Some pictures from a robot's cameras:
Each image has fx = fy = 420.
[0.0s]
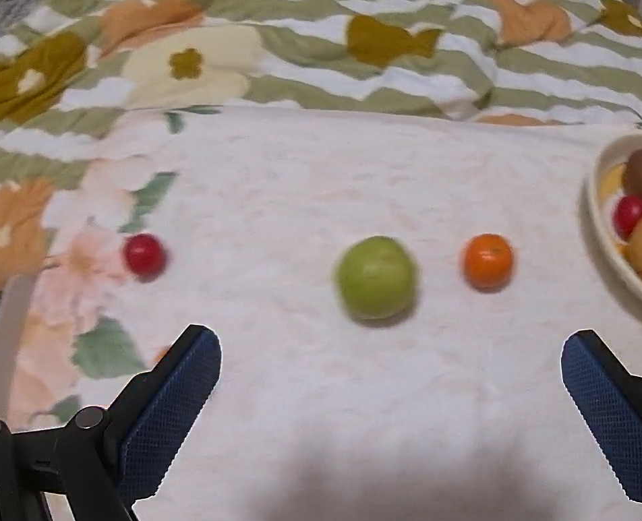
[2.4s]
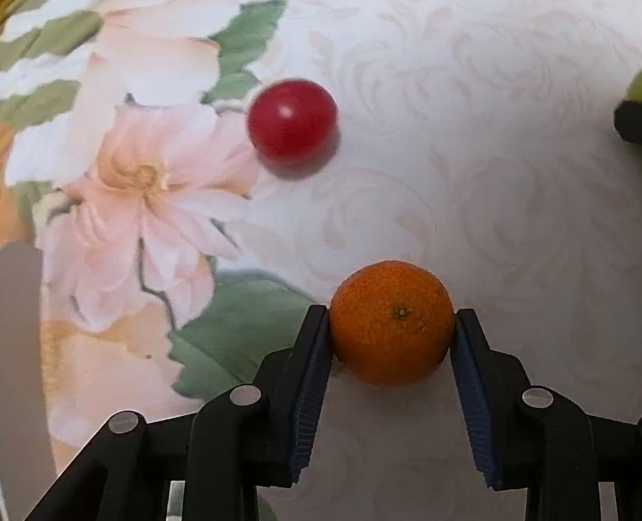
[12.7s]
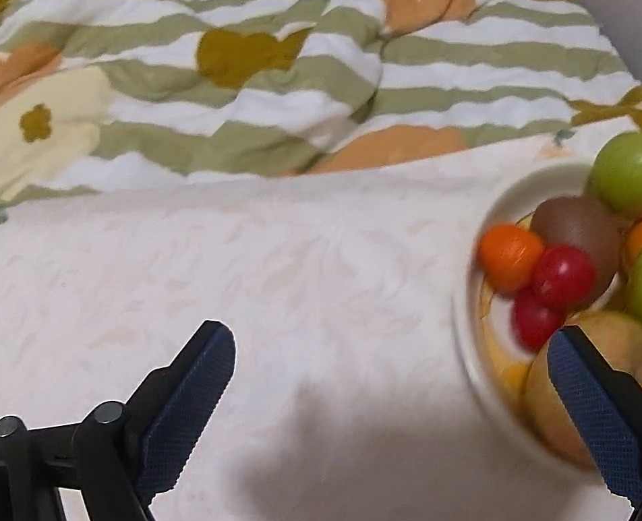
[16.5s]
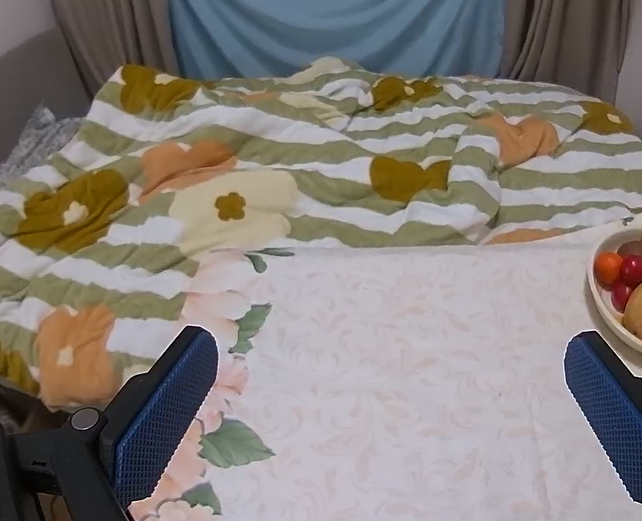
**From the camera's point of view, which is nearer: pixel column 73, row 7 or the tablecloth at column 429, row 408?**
The tablecloth at column 429, row 408

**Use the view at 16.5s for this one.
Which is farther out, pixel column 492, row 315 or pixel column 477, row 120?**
Pixel column 477, row 120

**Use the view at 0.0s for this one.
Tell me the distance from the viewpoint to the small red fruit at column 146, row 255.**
Around 0.288 m

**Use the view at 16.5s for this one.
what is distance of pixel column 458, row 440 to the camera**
Around 0.318 m

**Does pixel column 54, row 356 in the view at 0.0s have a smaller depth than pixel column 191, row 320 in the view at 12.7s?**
No

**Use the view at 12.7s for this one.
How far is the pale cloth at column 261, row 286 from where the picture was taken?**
Around 0.235 m

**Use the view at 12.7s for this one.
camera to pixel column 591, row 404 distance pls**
Around 0.078 m

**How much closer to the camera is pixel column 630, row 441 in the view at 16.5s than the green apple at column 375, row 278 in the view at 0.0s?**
0.180 m

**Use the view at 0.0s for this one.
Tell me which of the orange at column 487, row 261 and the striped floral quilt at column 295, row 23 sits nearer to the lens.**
The orange

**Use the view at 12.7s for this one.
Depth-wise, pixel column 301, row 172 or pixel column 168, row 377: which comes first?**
Pixel column 168, row 377

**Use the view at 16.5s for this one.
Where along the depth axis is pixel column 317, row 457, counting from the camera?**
Around 0.329 m

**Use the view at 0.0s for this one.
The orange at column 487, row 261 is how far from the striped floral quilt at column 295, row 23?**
Around 0.655 m

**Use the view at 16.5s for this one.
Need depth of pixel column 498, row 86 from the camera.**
Around 1.181 m

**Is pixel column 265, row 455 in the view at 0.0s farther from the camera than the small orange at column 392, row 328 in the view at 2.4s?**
Yes

